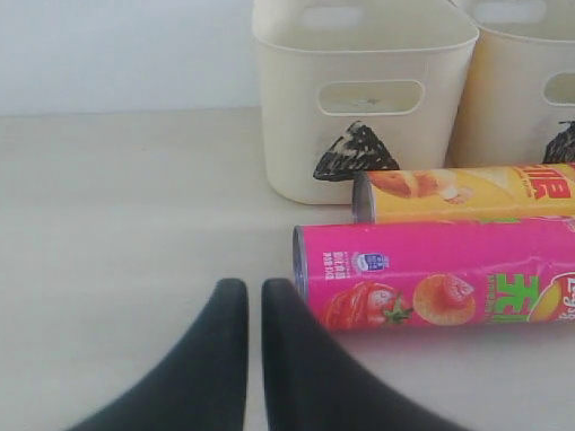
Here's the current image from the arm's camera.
Estimate depth: the spot at pixel (350, 34). I need it in centimetres.
=> 64.2 centimeters
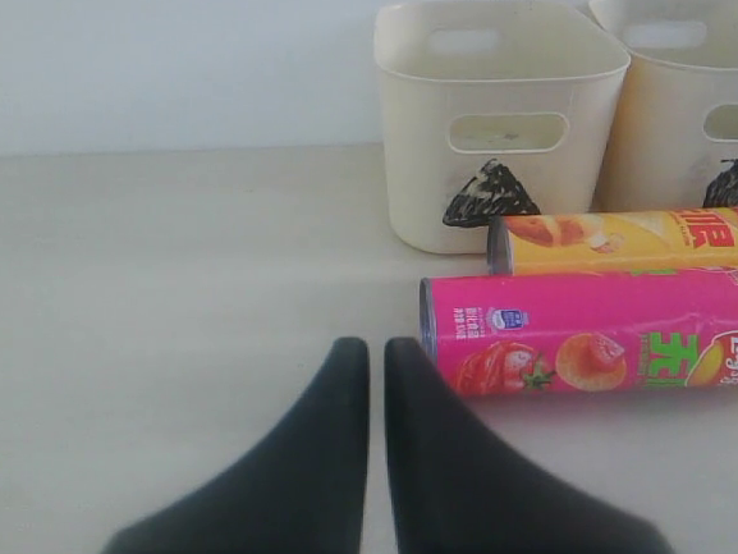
Estimate depth: the spot at pixel (542, 337). I need it in centimetres.
=> 33.4 centimeters
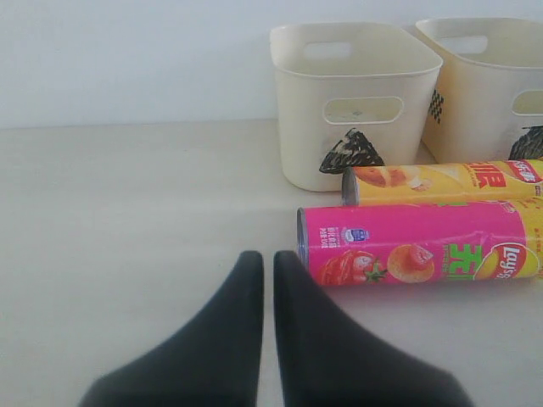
Estimate depth: the spot at pixel (393, 231). I need it in centimetres.
=> 33.6 centimeters
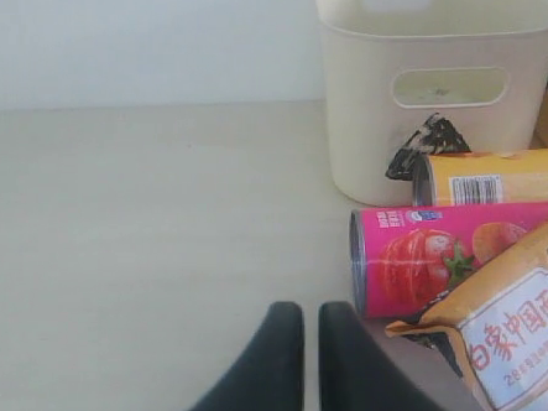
Estimate depth: the spot at pixel (432, 84). I need it in centimetres.
=> 52.7 centimeters
